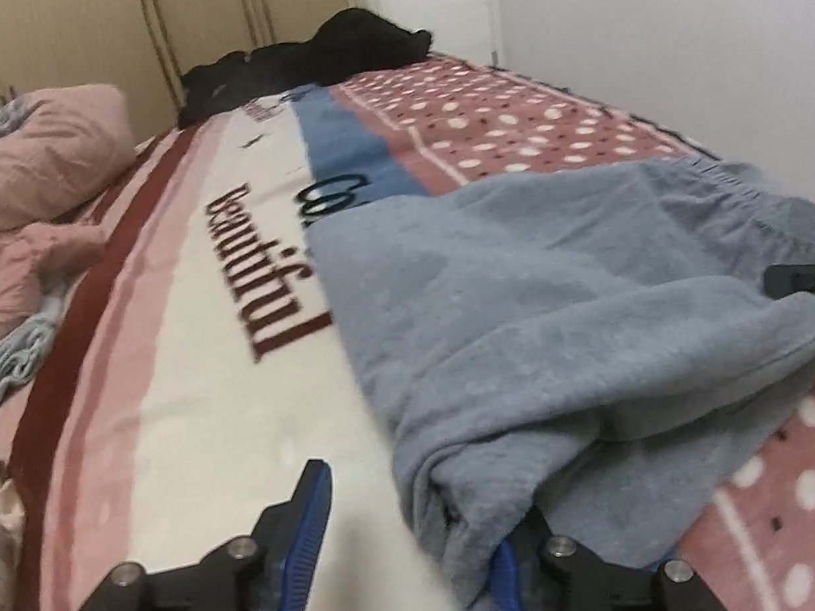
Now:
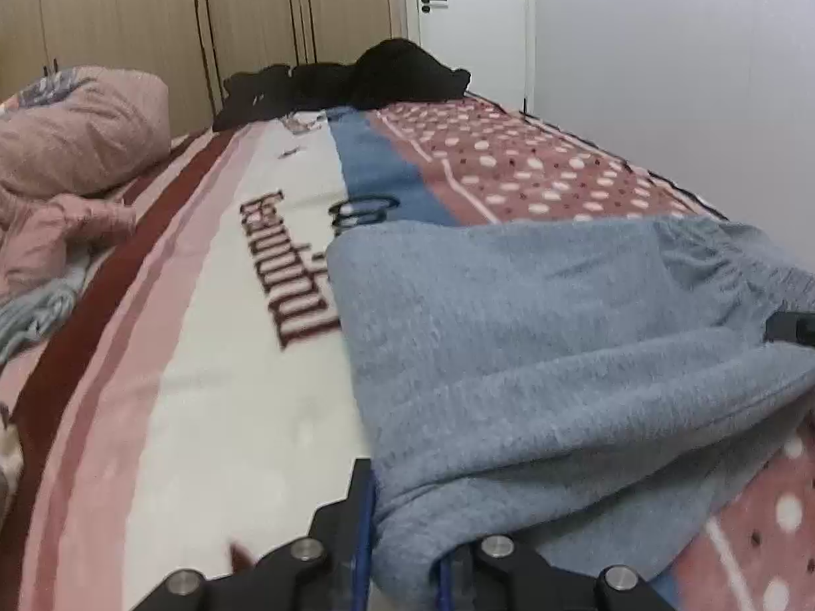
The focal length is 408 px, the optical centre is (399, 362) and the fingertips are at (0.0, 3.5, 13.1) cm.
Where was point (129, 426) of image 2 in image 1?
[117, 465]
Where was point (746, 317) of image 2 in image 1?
[756, 257]
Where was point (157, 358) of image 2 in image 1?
[135, 388]
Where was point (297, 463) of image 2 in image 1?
[281, 484]
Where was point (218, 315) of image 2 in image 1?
[191, 331]
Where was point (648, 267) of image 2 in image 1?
[646, 215]
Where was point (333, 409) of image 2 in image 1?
[314, 421]
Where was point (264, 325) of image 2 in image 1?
[237, 336]
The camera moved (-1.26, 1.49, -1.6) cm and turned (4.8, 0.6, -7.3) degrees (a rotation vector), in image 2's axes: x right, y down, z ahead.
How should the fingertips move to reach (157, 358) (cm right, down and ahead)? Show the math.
In image 1: (135, 388)
Lens distortion: too large to triangulate
Estimated depth ~ 22.6 cm
Right of the camera ~ -15.3 cm
Down from the camera ~ -0.3 cm
Offset = (right, down, depth) - fingertips = (-15.3, -0.3, 22.6) - (0.0, 3.5, 13.1) = (-15.3, -3.8, 9.5) cm
Would the fingertips close on that exact spot? no
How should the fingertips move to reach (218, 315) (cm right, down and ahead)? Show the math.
In image 1: (191, 331)
Lens distortion: too large to triangulate
Estimated depth ~ 25.4 cm
Right of the camera ~ -12.1 cm
Down from the camera ~ -3.2 cm
Offset = (right, down, depth) - fingertips = (-12.1, -3.2, 25.4) - (0.0, 3.5, 13.1) = (-12.1, -6.7, 12.3) cm
Would the fingertips close on that exact spot? no
